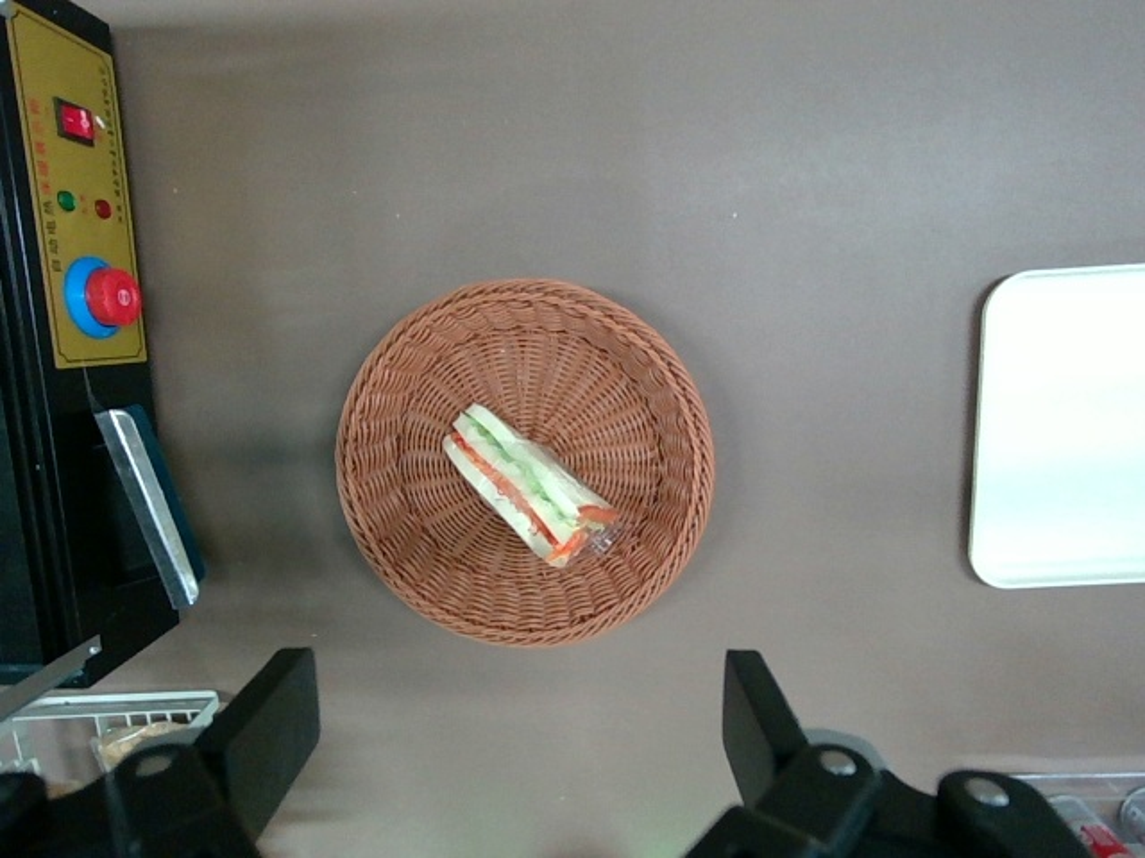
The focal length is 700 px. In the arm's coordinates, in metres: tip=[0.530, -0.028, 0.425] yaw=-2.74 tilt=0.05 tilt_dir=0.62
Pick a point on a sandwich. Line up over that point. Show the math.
Sandwich: at (532, 487)
Where the gripper would land: (582, 414)
Offset right in the picture ≈ -0.033 m
Offset up in the picture ≈ -0.039 m
Picture right, in the arm's axes = (cos(yaw), sin(yaw)) = (cos(-2.74), sin(-2.74)) = (-0.920, -0.391)
Picture up, in the arm's axes = (-sin(yaw), cos(yaw)) = (0.391, -0.920)
Move = offset right × picture right + offset up × picture up = -0.033 × (-0.920, -0.391) + (-0.039) × (0.391, -0.920) = (0.015, 0.049) m
New position = tip + move = (0.530, -0.028) + (0.015, 0.049) = (0.545, 0.021) m
Distance to move = √(0.015² + 0.049²) = 0.051 m
Already lined up (within 0.02 m)? 0.051 ≥ 0.02, so no
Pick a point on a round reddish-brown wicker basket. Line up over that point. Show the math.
Round reddish-brown wicker basket: at (625, 358)
Where the gripper would land: (582, 414)
Offset right in the picture ≈ 0.034 m
Offset up in the picture ≈ 0.046 m
Picture right, in the arm's axes = (cos(yaw), sin(yaw)) = (cos(-2.74), sin(-2.74)) = (-0.920, -0.391)
Picture up, in the arm's axes = (-sin(yaw), cos(yaw)) = (0.391, -0.920)
Move = offset right × picture right + offset up × picture up = 0.034 × (-0.920, -0.391) + 0.046 × (0.391, -0.920) = (-0.013, -0.056) m
New position = tip + move = (0.530, -0.028) + (-0.013, -0.056) = (0.517, -0.084) m
Distance to move = √((-0.013)² + (-0.056)²) = 0.057 m
Already lined up (within 0.02 m)? 0.057 ≥ 0.02, so no
